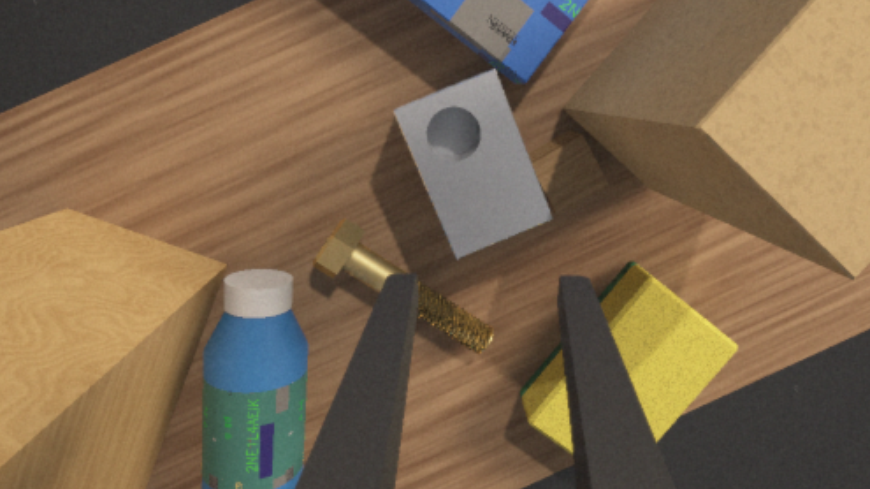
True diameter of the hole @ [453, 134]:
23 millimetres
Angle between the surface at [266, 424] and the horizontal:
26°
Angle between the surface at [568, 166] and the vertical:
90°
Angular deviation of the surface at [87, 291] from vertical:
0°
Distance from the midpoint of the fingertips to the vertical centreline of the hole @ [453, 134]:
21 millimetres
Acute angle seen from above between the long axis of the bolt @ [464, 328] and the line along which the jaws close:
35°
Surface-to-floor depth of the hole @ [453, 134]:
23 millimetres
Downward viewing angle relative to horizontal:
75°
